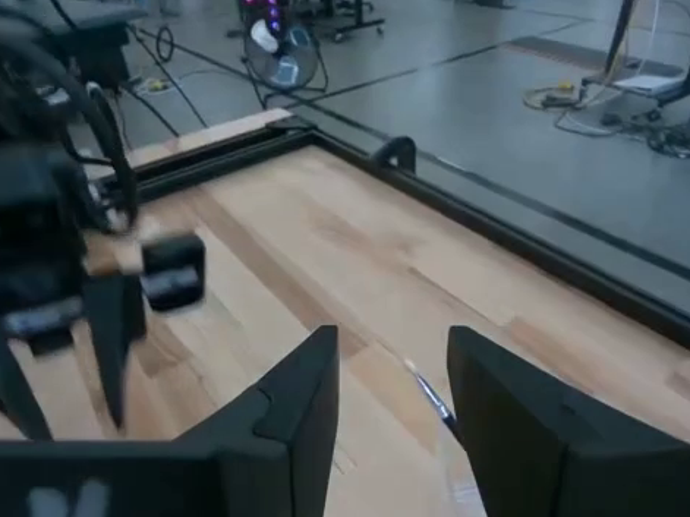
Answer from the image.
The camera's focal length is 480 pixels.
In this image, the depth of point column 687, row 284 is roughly 69.3in.
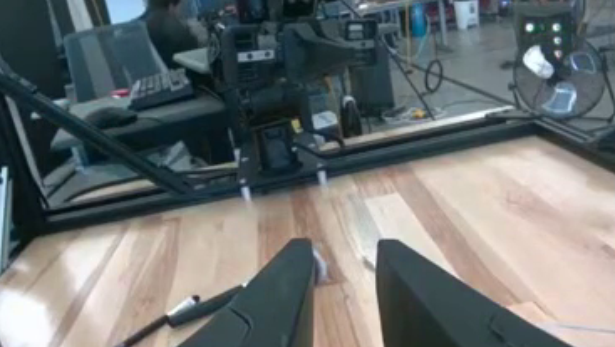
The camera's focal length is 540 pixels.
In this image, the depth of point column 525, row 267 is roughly 18.3in.
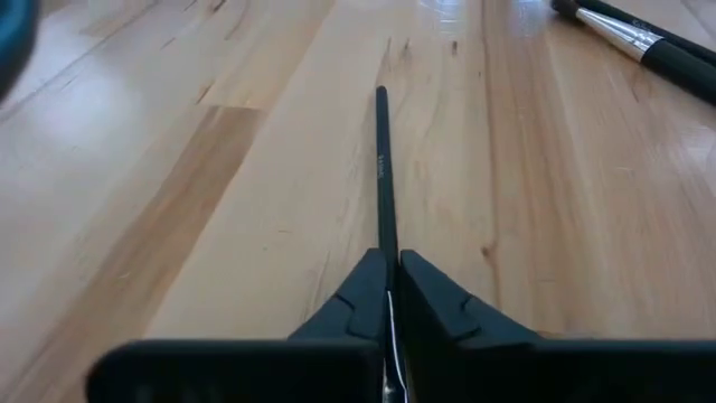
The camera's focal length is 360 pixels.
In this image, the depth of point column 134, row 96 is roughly 7.0in.
